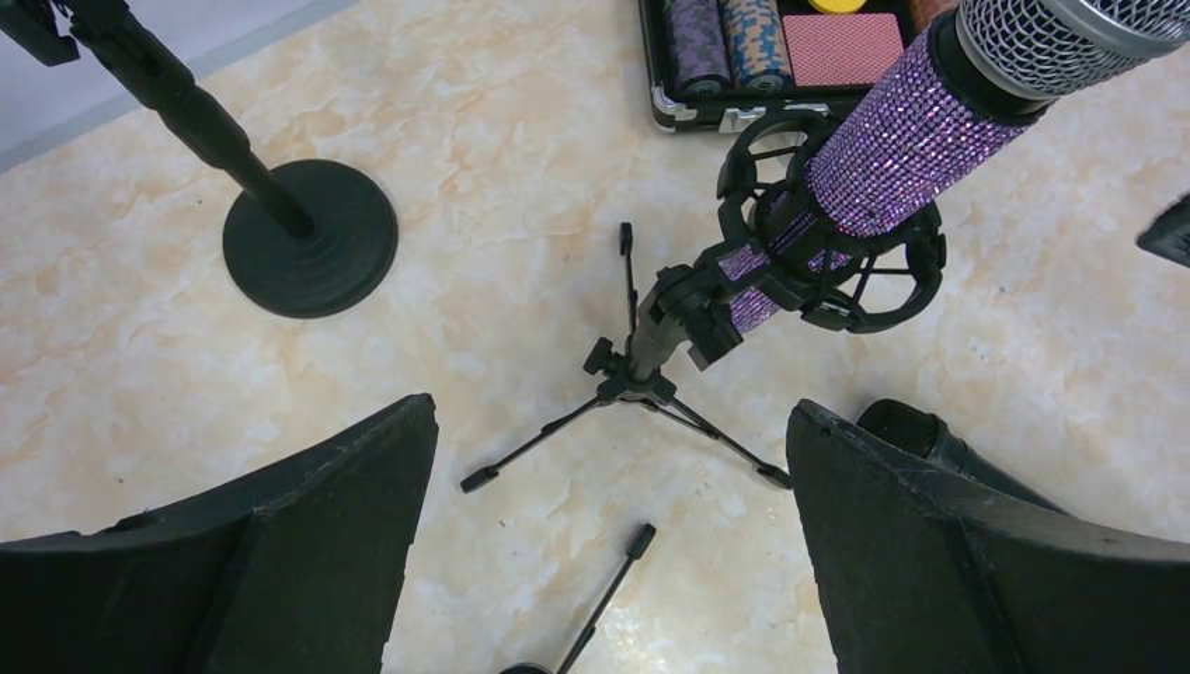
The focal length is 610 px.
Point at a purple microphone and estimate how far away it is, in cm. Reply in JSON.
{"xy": [1005, 55], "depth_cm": 15.3}
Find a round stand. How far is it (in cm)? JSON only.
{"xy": [308, 277], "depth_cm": 38.2}
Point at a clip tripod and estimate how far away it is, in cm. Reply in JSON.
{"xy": [633, 386], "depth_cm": 31.8}
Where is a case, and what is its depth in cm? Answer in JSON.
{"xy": [720, 113], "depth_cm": 41.2}
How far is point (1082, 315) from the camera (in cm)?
42.0
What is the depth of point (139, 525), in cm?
7.4
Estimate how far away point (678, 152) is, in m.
0.44
